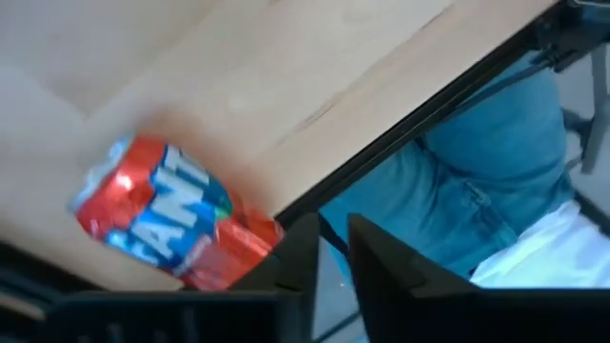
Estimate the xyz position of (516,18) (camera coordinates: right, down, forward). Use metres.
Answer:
(0.150, -0.112, 0.219)

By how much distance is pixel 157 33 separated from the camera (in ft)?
0.556

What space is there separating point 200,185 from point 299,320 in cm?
14.0

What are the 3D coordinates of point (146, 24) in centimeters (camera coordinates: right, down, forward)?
(-8.7, -8.1, 16.6)

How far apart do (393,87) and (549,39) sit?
122 millimetres

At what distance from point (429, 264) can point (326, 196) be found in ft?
0.623

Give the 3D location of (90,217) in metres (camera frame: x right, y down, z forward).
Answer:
(-0.110, 0.022, 0.155)

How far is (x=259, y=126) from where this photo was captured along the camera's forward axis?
0.212 metres

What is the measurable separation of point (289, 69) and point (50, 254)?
0.216 metres

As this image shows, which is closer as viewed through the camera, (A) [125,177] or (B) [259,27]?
(A) [125,177]

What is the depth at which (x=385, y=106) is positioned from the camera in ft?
0.750

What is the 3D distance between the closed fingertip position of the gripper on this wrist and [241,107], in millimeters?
124

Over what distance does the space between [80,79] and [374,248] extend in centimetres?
18.6

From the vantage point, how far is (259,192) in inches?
9.42

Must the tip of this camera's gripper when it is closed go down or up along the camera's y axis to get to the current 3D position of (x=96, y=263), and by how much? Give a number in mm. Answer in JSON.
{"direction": "down", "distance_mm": 49}

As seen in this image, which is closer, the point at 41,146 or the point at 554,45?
the point at 41,146

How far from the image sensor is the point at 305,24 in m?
0.186

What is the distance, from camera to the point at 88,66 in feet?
0.554

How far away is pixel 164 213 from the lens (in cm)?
16.2

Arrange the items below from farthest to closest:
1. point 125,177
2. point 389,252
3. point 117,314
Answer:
point 125,177 > point 389,252 > point 117,314

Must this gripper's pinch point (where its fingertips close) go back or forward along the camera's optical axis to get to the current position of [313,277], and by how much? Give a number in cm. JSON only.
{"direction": "back", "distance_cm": 4.3}

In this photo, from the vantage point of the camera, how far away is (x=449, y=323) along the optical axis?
4.5cm

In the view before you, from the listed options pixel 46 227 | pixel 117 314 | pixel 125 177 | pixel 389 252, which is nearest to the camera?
pixel 117 314

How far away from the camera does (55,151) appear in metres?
0.187

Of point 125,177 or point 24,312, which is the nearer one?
point 125,177

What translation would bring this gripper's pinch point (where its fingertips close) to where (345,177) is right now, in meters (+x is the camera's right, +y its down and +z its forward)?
(0.021, -0.016, 0.142)
